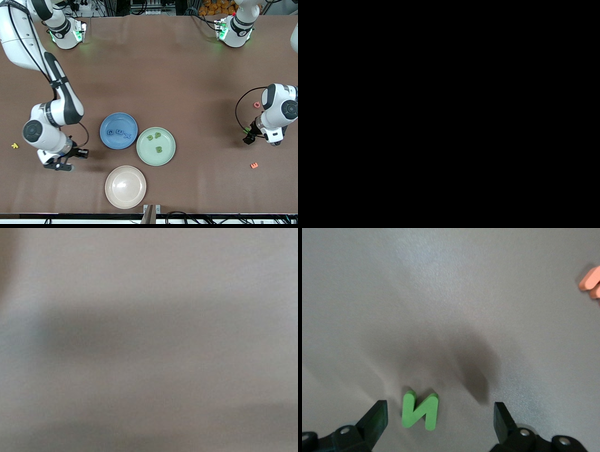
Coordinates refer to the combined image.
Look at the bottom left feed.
Q1. Quick one: depth of the surface at x=221, y=423?
A1. 9 in

Q2. So how far away from us is the surface at x=234, y=410 in this picture?
A2. 9 in

Q3. I want to know how far the surface at x=147, y=255 is from the camera.
A3. 9 in

